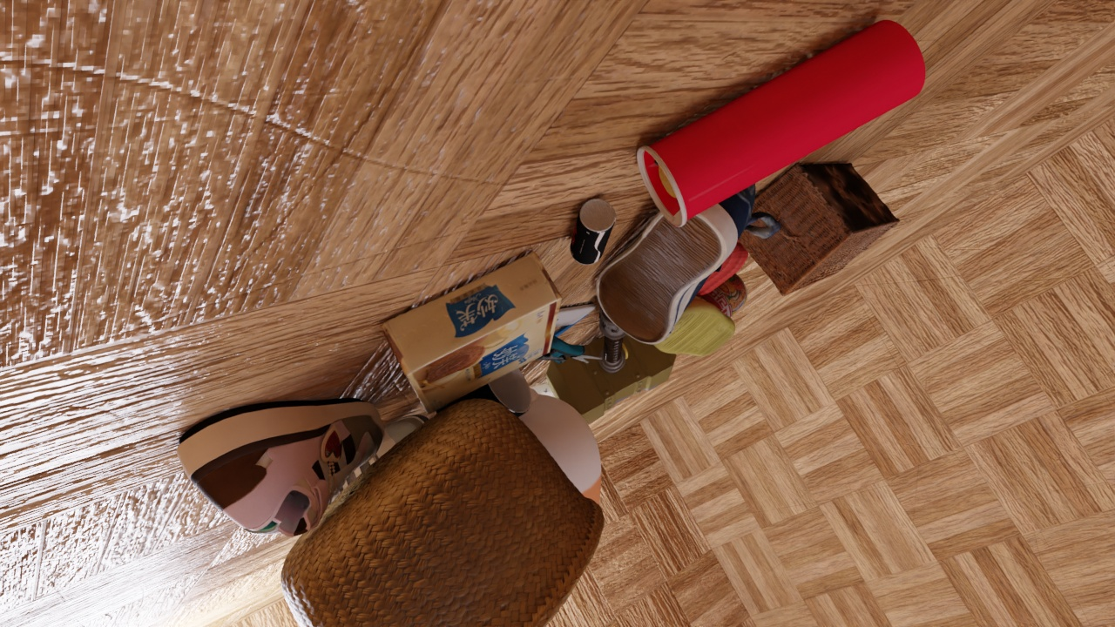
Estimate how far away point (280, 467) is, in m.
0.747
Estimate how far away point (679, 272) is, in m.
0.805
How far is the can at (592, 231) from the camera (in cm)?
70.5
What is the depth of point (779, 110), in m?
0.596
